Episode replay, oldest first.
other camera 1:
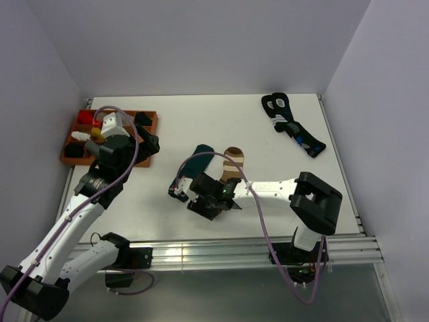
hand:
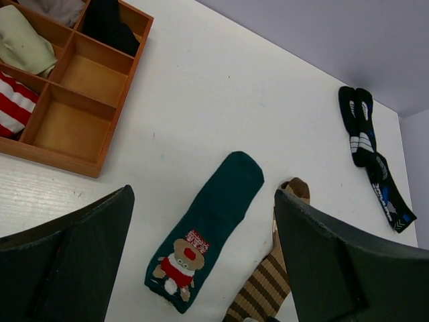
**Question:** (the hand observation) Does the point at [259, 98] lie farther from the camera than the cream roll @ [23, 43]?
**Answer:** Yes.

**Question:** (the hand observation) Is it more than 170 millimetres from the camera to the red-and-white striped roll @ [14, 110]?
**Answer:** Yes.

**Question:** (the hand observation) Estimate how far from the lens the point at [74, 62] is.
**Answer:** 379 millimetres.

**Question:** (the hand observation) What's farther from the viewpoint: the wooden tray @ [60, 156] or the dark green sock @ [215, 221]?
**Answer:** The dark green sock.

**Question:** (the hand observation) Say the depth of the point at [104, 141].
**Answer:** 338 millimetres.

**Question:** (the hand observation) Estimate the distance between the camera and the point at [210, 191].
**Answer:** 426 millimetres.

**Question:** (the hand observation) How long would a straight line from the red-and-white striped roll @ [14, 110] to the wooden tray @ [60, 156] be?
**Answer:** 72 millimetres.

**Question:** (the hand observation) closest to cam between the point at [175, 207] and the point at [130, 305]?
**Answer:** The point at [130, 305].

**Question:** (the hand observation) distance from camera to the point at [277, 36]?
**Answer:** 594 millimetres.

